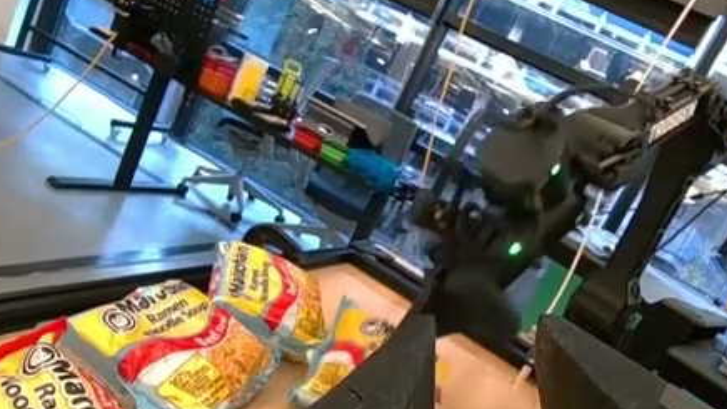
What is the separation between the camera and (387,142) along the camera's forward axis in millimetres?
2353

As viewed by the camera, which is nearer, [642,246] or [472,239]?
[472,239]

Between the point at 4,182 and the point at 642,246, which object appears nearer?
the point at 642,246

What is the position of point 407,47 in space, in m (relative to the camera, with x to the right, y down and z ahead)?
(0.288, -0.978, 3.442)

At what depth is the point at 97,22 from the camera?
4.140 m

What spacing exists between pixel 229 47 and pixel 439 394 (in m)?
1.970

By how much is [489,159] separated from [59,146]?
334.7 centimetres

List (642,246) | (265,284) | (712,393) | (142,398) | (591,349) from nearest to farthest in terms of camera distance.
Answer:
(591,349)
(142,398)
(265,284)
(642,246)
(712,393)

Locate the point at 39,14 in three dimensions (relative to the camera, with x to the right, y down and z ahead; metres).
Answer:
(-2.253, -1.326, 4.192)

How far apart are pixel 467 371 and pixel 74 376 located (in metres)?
0.456

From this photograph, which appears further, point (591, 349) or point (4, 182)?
point (4, 182)

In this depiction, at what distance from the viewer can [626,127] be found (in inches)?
18.26

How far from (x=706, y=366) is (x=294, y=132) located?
5.536ft

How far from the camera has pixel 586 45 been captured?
2.999 meters

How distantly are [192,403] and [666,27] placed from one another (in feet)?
10.581

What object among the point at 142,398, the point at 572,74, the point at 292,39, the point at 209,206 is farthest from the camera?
the point at 292,39

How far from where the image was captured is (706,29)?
2.733m

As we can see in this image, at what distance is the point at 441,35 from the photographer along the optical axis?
3.345 metres

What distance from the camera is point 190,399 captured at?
339 mm

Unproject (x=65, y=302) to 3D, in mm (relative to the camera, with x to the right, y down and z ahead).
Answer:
(-211, 71, 411)

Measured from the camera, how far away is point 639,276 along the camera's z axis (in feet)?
2.173

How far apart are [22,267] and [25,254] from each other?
107 mm

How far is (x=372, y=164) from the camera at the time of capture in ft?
7.250
